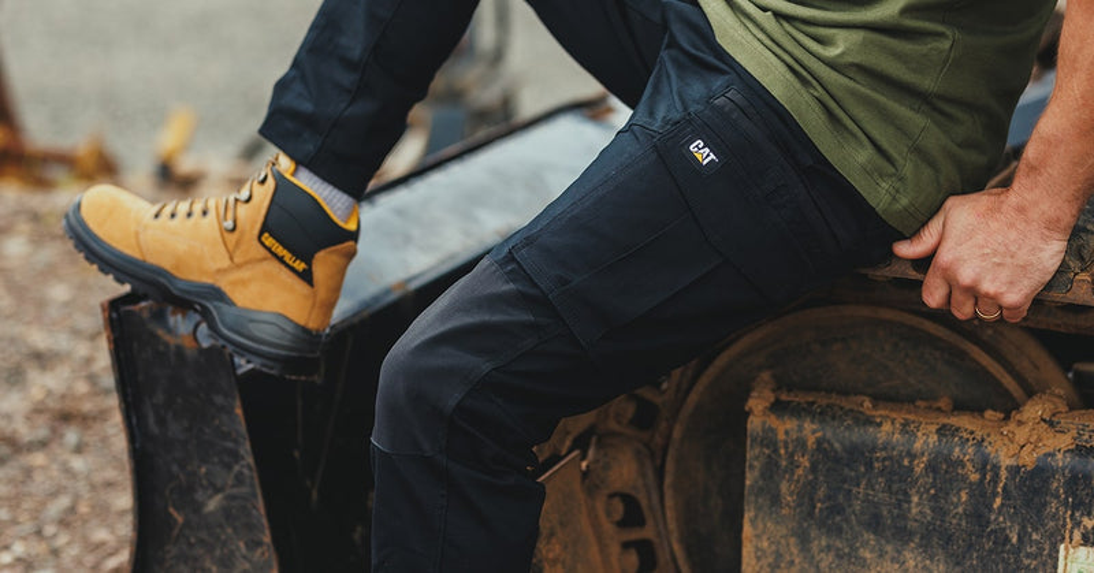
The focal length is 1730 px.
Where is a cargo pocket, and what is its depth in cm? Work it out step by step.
Pixel: (616, 245)
Endpoints: (547, 294), (684, 201)
Size in the image = √((684 - 547)² + (294 - 201)²) = 166 px
Real size ≈ 15.1 cm
Distance from the camera = focal length × real size / size in the image = 1730 × 15.1 / 166 = 157.4 cm
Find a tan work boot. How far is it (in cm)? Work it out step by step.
Pixel: (229, 259)
Endpoints: (67, 215), (341, 289)
Size in the image = √((341 - 67)² + (289 - 215)²) = 284 px
Real size ≈ 30.9 cm
Distance from the camera = focal length × real size / size in the image = 1730 × 30.9 / 284 = 188.2 cm
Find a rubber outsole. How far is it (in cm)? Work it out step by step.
Pixel: (208, 304)
Endpoints: (63, 224), (317, 367)
Size in the image = √((317 - 63)² + (367 - 224)²) = 291 px
Real size ≈ 31.8 cm
Distance from the camera = focal length × real size / size in the image = 1730 × 31.8 / 291 = 189.1 cm
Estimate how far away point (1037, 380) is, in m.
1.709
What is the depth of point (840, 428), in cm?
171.6
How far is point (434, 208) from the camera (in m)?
2.280
